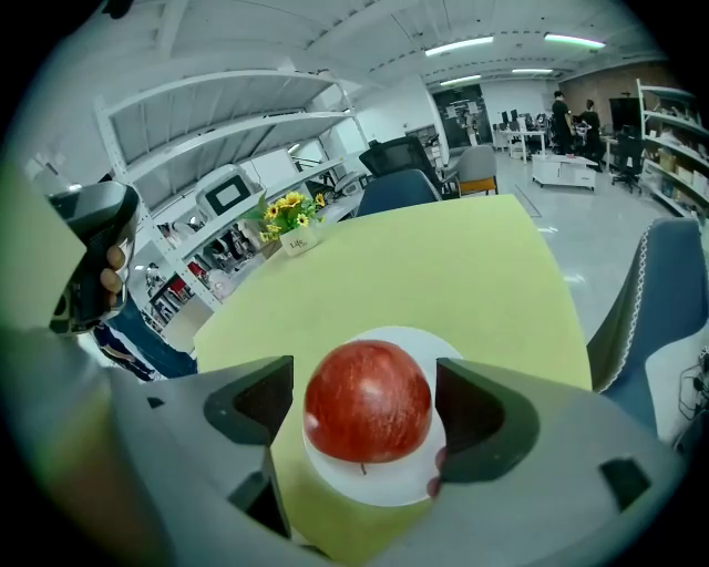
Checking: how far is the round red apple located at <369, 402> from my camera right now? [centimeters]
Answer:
approx. 5.8 centimeters
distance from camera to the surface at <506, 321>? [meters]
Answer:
approx. 0.130 meters
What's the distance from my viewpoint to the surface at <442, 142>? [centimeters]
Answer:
approx. 382.4 centimeters
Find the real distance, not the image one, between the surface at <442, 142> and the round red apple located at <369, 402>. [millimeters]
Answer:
approx. 6007 millimeters
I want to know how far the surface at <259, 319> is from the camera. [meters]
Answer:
approx. 0.310 meters
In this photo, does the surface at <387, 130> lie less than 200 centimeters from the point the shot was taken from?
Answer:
no
